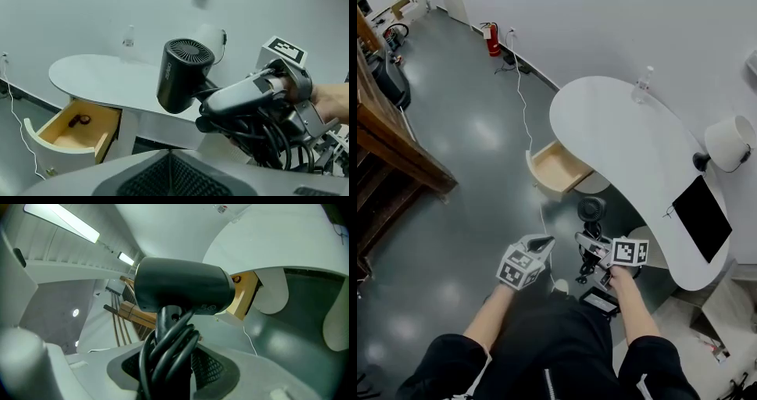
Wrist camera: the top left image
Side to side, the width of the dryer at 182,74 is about 0.066 meters.
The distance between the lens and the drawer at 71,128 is 0.528 meters.
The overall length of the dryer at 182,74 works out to 0.116 meters.
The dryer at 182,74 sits 0.176 meters from the camera.
